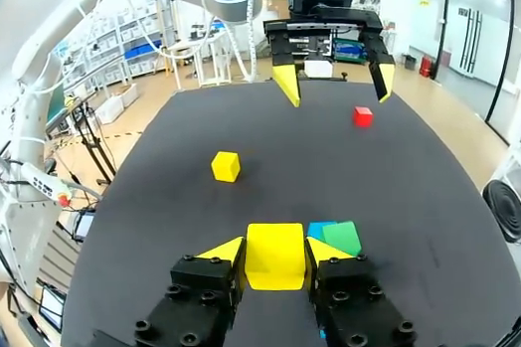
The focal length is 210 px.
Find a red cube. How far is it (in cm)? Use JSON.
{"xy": [363, 115], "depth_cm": 38.8}
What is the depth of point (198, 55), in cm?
239.9
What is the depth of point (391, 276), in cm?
18.4
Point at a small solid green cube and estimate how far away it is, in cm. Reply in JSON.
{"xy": [341, 236], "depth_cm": 16.8}
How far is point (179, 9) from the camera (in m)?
2.912
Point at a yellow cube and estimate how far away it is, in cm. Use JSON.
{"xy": [227, 166], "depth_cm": 28.0}
